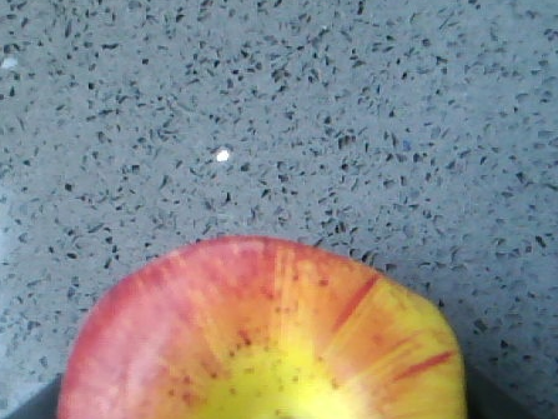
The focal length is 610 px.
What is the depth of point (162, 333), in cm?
8.8
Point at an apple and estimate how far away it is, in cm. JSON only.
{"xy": [254, 339], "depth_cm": 8.8}
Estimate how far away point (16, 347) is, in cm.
15.4
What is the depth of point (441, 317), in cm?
9.7
